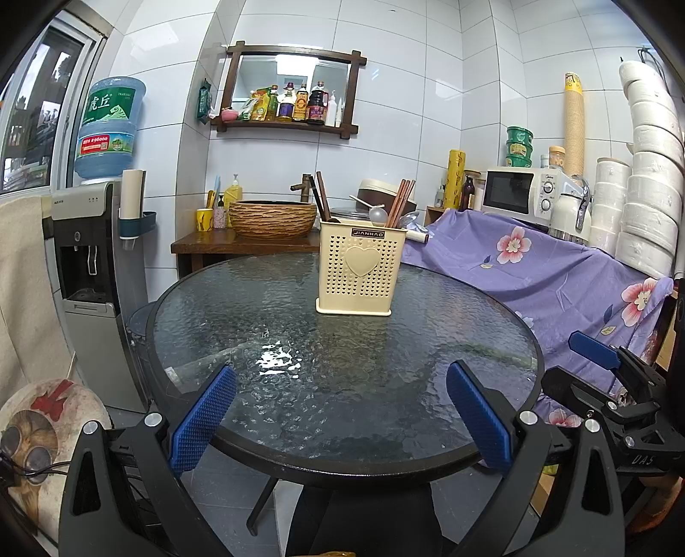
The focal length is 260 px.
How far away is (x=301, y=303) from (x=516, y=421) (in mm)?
442

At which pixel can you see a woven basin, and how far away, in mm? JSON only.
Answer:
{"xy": [273, 219], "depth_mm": 940}

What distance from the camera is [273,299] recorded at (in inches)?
19.34

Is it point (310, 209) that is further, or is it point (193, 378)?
point (310, 209)

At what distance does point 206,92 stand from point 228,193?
53.2cm

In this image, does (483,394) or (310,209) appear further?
(310,209)

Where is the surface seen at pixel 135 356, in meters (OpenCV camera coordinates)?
(-0.831, 0.273, 0.785)

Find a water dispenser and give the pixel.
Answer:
[92, 274]

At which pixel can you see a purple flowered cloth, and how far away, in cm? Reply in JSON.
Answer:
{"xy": [534, 274], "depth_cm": 70.5}

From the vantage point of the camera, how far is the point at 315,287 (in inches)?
22.64

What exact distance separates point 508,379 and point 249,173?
1.385 meters

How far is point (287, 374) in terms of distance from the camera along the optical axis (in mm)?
293

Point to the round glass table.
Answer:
[239,296]

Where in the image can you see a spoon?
(376,213)

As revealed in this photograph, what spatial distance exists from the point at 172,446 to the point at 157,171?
1112 millimetres

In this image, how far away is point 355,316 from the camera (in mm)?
459

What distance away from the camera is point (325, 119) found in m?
1.126

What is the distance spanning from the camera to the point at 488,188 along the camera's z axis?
1.100 metres

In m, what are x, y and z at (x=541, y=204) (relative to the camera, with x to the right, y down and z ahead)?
(0.797, -0.336, 0.788)

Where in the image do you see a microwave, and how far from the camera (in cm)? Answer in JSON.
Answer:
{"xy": [520, 195], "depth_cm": 89.9}

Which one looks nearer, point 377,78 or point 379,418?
point 379,418

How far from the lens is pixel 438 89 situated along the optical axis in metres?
1.233

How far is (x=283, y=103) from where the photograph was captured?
1057 mm
